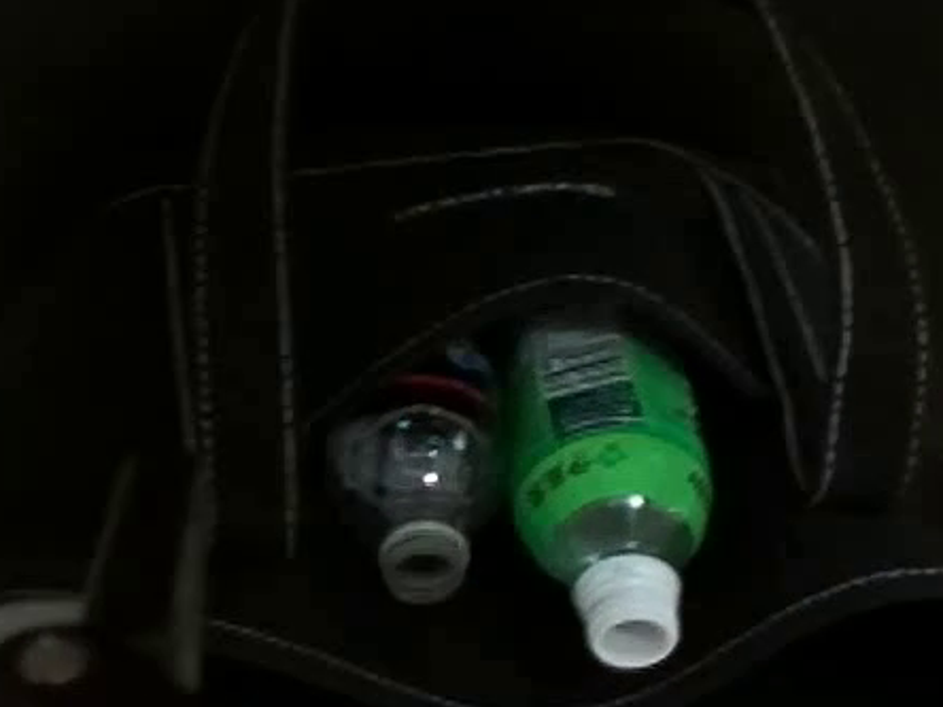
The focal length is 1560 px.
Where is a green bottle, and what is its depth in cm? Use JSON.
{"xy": [612, 463], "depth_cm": 48.6}
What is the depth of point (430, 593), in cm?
49.6
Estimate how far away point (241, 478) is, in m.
0.474
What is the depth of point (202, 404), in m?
0.489
